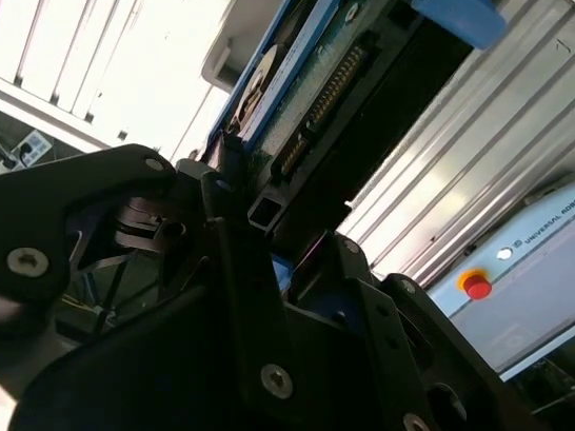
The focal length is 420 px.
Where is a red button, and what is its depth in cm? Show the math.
Position in the image: (476, 287)
Edge pixels: (467, 278), (486, 296)
Apparent span = √((486 - 467)² + (296 - 278)²) = 26 px
Actual span ≈ 3.1 cm
Distance = focal length · actual span / apparent span = 420 · 3.1 / 26 = 50.1 cm
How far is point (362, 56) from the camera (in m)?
0.105
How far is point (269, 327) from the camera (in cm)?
7.4
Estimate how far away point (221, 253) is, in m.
0.087
